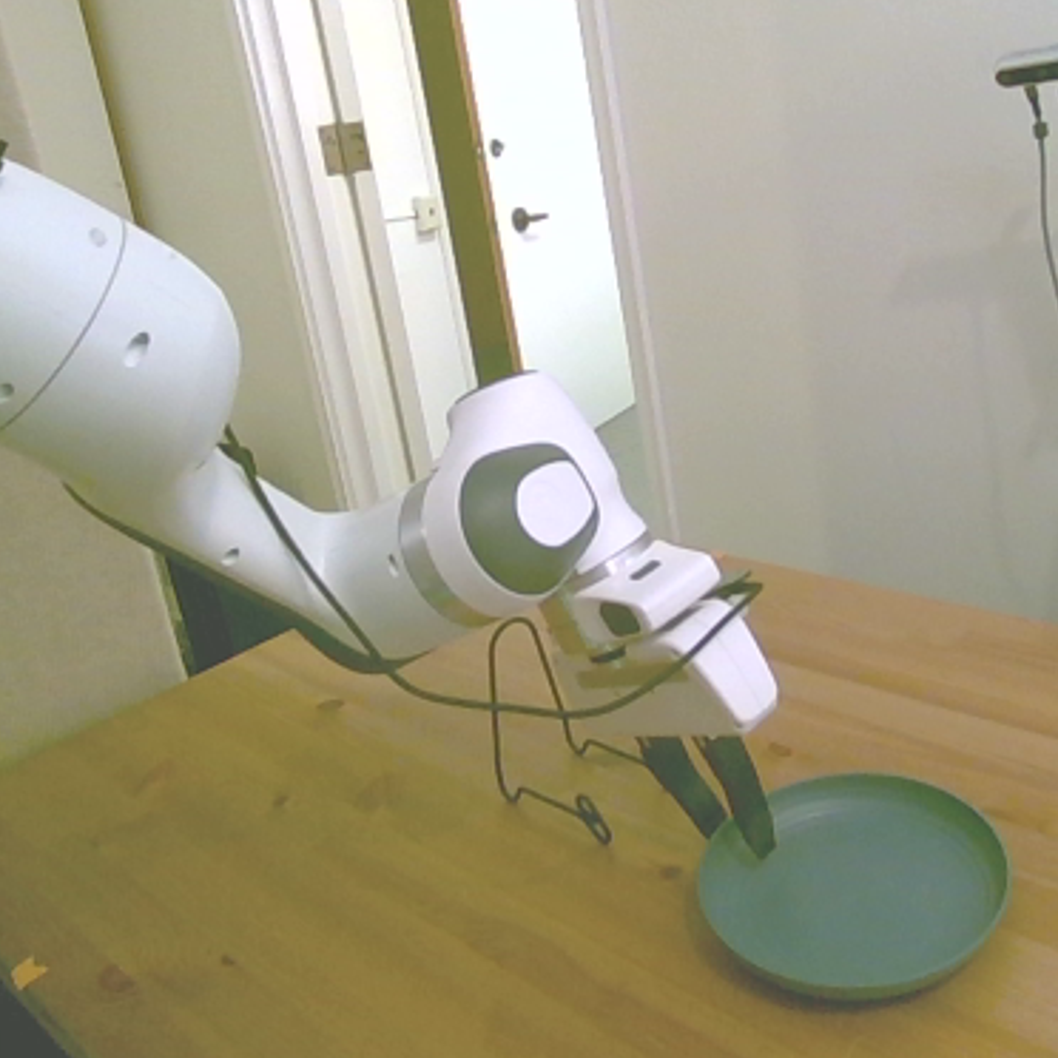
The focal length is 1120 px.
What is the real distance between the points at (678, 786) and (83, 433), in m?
0.455
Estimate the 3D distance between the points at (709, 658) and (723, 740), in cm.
7.9
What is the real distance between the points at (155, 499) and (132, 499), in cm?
1.0
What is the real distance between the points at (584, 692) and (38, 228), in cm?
47.5
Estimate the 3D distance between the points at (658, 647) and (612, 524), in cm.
8.4
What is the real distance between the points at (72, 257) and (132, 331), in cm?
3.6
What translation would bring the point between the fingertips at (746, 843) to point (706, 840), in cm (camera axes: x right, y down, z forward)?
-2.6, 0.4, 1.4
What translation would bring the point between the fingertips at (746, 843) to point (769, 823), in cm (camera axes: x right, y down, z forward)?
1.4, -2.4, -2.6
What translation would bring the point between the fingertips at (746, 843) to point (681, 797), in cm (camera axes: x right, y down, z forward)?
-4.4, -2.5, 1.4
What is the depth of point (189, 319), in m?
0.479
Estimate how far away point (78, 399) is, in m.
0.452
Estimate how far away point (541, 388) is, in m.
0.704
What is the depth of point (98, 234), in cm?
46.0
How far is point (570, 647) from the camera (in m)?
0.711
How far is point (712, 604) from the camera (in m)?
0.677
